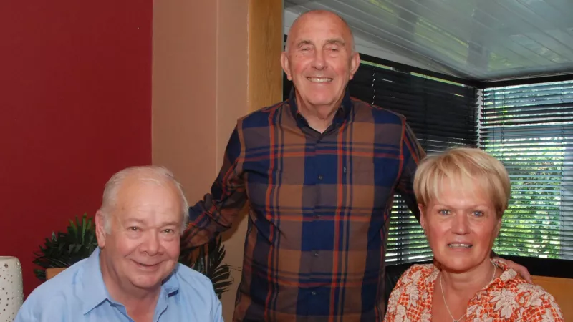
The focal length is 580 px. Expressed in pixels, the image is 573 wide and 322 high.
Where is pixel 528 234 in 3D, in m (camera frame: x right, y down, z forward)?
(2.73, 0.83, 6.59)

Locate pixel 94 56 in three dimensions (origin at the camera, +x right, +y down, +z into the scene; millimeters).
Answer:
(-1060, -575, 3223)

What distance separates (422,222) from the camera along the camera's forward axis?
5.93 ft

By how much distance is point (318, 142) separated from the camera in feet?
6.97

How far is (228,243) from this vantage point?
323cm

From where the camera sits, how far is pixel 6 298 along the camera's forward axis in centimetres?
182

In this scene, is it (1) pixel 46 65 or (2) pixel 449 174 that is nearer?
(2) pixel 449 174

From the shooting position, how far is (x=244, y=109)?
3309mm

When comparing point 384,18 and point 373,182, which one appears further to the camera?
point 384,18

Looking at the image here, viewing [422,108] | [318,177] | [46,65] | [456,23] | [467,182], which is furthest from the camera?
[422,108]

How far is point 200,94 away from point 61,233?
3.47 feet

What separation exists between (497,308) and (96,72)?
2.47 m

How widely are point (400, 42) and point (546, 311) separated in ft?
13.9

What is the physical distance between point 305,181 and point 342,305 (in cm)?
46

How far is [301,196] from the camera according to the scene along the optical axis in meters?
2.10

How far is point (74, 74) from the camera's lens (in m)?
3.11

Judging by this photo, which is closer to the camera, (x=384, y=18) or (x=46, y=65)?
(x=46, y=65)

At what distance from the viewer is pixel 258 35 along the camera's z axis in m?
3.35

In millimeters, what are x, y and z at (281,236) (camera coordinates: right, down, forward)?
(-19, 272, 2102)

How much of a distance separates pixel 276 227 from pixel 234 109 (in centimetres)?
130

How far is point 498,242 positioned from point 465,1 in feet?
11.6

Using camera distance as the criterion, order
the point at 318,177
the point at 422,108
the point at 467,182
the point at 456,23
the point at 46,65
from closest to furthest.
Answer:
the point at 467,182
the point at 318,177
the point at 46,65
the point at 456,23
the point at 422,108

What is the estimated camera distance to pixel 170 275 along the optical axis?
183 cm
